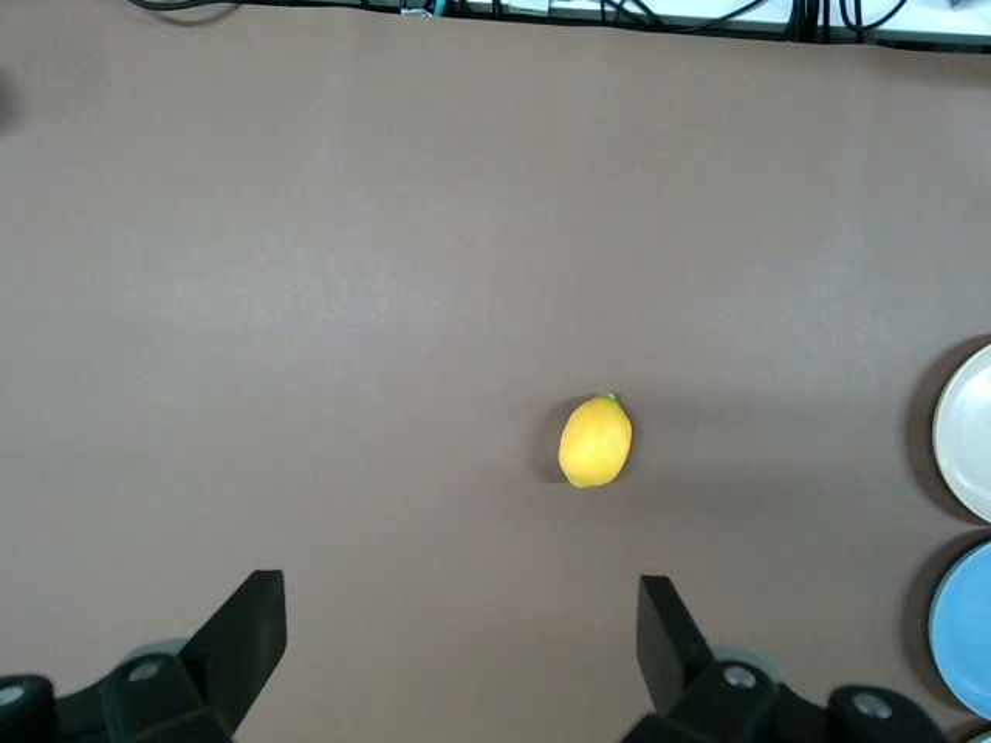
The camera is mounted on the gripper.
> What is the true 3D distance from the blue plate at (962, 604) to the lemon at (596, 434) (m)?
Estimated: 0.432 m.
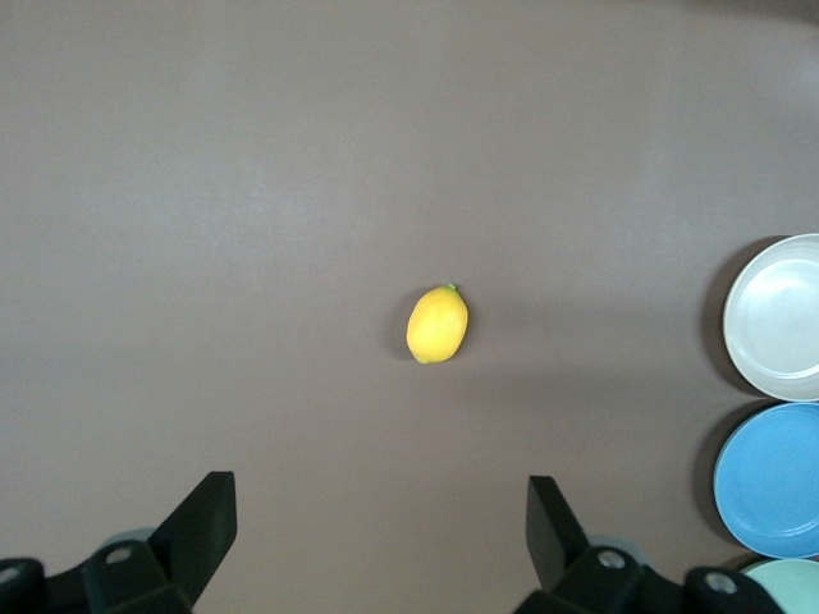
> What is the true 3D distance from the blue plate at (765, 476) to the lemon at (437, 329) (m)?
Estimated: 0.465 m.
